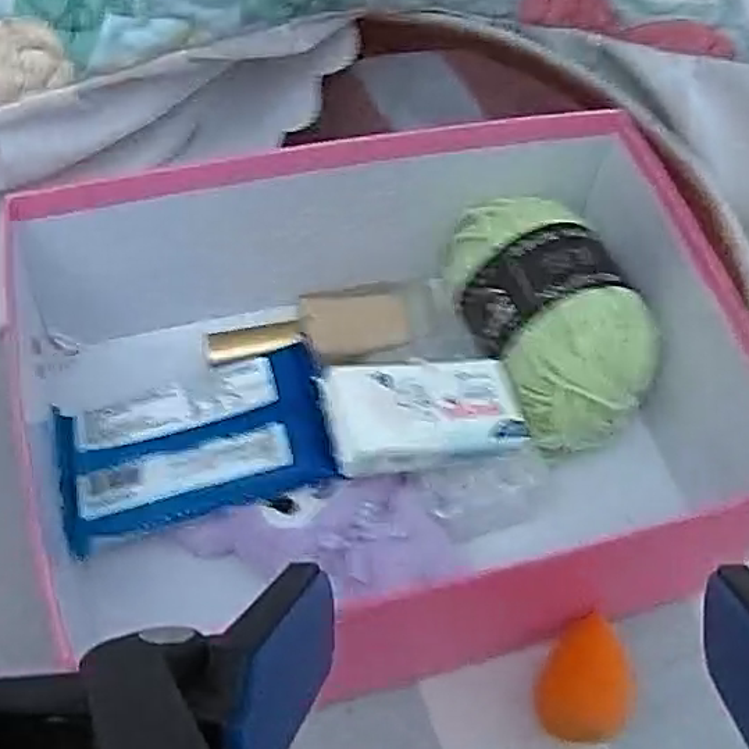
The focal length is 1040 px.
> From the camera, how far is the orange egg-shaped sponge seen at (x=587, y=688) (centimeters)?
Roughly 40.4 centimeters.
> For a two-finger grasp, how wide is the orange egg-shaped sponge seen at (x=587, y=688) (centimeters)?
It's about 3.8 centimeters across.
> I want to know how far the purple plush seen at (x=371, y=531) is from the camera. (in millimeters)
It's about 419 millimeters away.
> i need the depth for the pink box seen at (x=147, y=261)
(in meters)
I'd say 0.454 meters.
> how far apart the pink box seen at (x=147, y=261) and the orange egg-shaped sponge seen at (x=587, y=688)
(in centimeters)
The distance is about 26.9 centimeters.
